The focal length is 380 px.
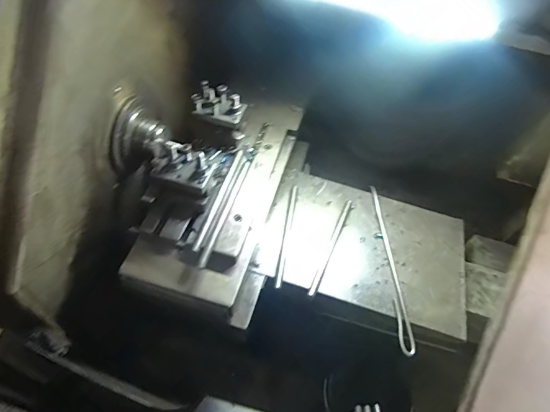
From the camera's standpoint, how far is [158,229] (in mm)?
691

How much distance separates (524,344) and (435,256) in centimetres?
54.8

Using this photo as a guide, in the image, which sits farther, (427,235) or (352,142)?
(352,142)

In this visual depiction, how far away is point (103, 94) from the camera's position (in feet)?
2.098

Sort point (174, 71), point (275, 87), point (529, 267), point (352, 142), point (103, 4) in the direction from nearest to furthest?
point (529, 267) < point (103, 4) < point (174, 71) < point (275, 87) < point (352, 142)

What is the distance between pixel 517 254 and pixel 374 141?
0.932 m

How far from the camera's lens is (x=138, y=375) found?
2.595ft

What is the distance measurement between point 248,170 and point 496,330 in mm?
563

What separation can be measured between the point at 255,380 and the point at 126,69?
2.233 ft

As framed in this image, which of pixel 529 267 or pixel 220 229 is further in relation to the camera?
pixel 220 229

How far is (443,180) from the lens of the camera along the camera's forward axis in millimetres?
1217

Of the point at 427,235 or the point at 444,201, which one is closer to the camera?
the point at 427,235

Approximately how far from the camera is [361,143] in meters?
1.187

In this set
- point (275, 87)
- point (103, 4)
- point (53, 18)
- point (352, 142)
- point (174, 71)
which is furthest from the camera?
point (352, 142)

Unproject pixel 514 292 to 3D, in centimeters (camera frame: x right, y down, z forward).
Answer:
(18.1, 6.5, 28.9)

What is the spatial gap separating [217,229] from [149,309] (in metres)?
0.256

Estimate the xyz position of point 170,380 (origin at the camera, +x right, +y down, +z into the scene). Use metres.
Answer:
(-0.221, 0.368, 0.810)

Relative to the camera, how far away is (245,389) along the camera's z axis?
83.2 centimetres

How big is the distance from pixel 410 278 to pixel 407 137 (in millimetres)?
555

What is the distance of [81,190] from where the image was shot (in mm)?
645

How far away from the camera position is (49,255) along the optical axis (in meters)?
0.611

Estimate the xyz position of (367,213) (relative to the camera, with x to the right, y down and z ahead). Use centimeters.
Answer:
(20.9, 1.8, 86.4)

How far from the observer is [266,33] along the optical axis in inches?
35.37
